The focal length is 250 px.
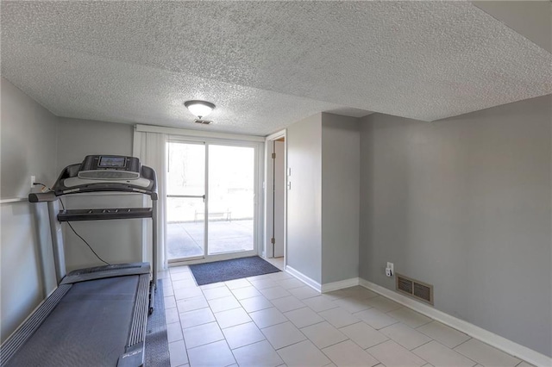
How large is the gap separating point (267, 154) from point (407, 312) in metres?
3.13

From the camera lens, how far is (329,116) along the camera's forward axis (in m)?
3.12

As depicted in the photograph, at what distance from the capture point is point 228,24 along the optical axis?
107 centimetres

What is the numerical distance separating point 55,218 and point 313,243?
291 cm

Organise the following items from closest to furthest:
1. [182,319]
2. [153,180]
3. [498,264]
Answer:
1. [498,264]
2. [182,319]
3. [153,180]

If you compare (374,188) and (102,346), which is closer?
(102,346)

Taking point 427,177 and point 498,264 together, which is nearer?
point 498,264

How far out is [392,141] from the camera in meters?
2.92

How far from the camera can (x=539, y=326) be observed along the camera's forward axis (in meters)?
1.81

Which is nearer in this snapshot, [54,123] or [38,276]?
[38,276]

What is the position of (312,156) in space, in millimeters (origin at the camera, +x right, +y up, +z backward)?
(481, 357, -3221)

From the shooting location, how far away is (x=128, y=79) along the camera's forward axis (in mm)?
2104

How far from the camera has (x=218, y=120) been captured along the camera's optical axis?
3.45 meters

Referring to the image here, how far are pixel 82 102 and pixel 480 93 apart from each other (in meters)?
3.70

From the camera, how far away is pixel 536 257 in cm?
183

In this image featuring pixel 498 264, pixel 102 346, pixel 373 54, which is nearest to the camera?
pixel 373 54

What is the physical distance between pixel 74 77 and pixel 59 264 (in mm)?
1931

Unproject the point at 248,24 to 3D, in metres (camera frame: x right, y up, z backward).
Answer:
(-0.12, 0.69, -1.06)

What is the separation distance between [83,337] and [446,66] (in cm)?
290

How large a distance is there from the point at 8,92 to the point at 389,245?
399 centimetres

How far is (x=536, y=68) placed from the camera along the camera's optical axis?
55.0 inches

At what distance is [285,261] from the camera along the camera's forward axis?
3791mm

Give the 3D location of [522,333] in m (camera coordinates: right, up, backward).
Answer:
(1.90, -1.16, -1.89)
